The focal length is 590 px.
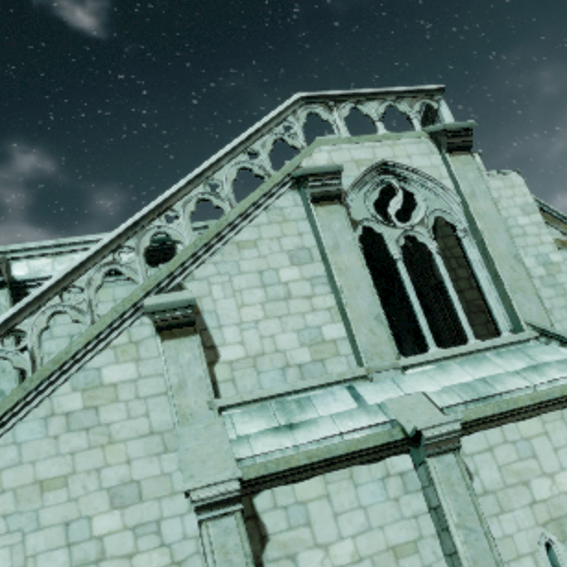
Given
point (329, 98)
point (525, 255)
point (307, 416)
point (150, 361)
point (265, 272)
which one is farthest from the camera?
point (525, 255)

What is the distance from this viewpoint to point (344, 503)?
800cm

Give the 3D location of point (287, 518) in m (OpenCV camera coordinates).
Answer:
(0.05, 3.22, 7.87)

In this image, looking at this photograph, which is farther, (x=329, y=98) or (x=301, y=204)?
(x=329, y=98)

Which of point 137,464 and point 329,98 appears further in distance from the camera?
point 329,98

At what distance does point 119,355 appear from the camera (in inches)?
401

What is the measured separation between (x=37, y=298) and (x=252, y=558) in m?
5.75

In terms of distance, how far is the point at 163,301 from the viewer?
9.73 m

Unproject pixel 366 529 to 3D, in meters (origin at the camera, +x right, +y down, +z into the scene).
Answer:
(1.15, 3.43, 7.81)

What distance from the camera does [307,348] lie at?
10449mm

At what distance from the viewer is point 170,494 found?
8985 millimetres

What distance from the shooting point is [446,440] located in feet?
25.7

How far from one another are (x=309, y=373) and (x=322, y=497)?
2.59 meters

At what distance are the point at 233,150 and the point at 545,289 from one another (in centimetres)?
840

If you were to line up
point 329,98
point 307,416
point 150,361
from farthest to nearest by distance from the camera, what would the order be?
point 329,98
point 150,361
point 307,416

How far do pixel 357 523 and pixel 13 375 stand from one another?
25.2ft

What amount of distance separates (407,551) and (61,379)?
5939 mm

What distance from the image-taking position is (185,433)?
29.3 ft

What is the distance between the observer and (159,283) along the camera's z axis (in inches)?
424

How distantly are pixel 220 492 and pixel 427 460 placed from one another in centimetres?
282

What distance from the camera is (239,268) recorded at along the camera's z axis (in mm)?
11240

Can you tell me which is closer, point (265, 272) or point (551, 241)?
point (265, 272)

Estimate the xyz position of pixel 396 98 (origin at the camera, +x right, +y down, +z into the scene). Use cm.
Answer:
(263, -411, 1387)
